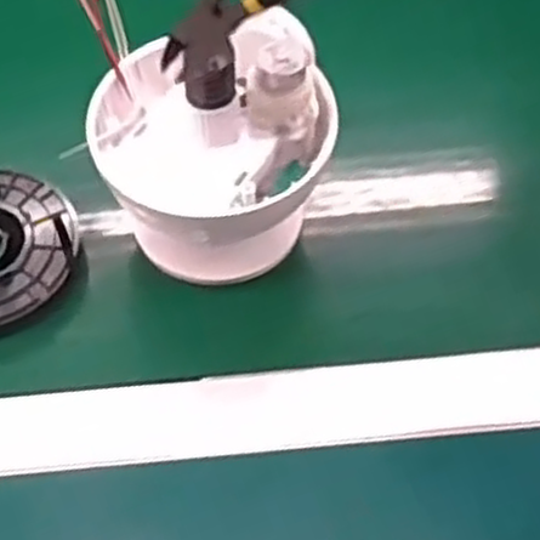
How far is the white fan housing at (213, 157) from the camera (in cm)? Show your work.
Opposite edges: (252, 18), (250, 281)
True size ≈ 13.1 cm
Apparent size = √((252 − 250)² + (281 − 18)²) = 263 px
Focal length ≈ 900 px
Distance = focal length × true size ÷ apparent size = 900 × 13.1 ÷ 263 = 44.8 cm
